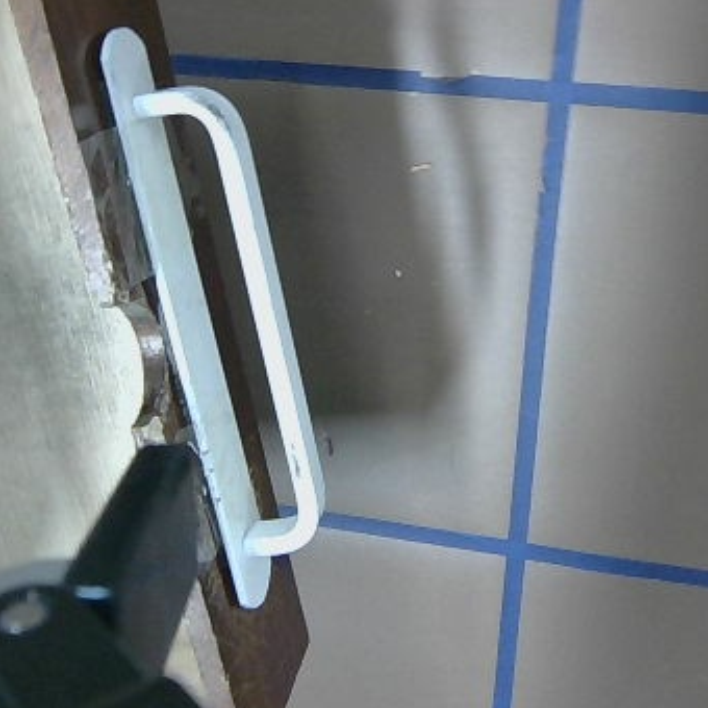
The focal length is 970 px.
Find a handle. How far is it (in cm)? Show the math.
Pixel: (253, 538)
Edges: (172, 91), (283, 553)
Span in pixels = √((283 − 172)² + (553 − 91)²) = 475 px
True span ≈ 16.1 cm
Distance from the camera = focal length × true span ÷ span in pixels = 970 × 16.1 ÷ 475 = 32.9 cm
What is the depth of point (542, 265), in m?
0.447
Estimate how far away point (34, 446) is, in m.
0.383
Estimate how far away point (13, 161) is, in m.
0.349
